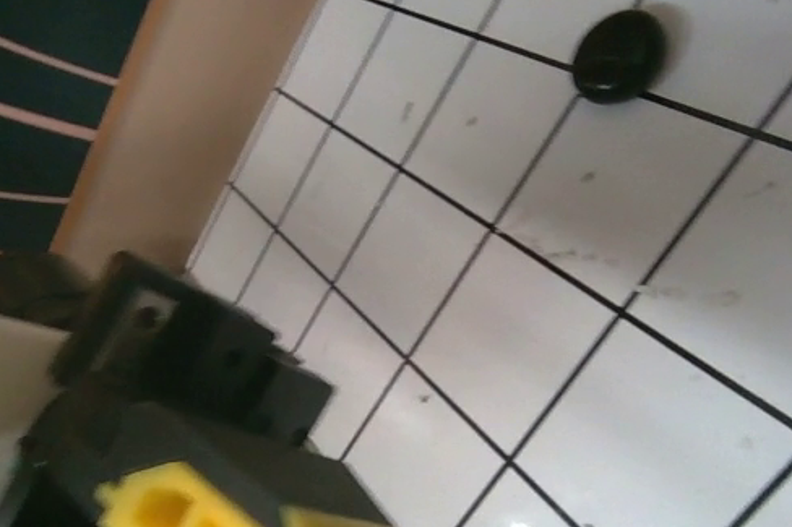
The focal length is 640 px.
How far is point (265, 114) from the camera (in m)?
0.609
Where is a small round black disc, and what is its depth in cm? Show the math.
Position in the image: (619, 57)
Edge pixels: (575, 56), (664, 56)
Size in pixels = 664 - 575 = 89 px
Physical size ~ 4.5 cm
Distance = focal length * physical size / size in pixels = 640 * 4.5 / 89 = 32.4 cm
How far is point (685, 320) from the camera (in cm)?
30.3
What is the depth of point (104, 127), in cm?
62.0
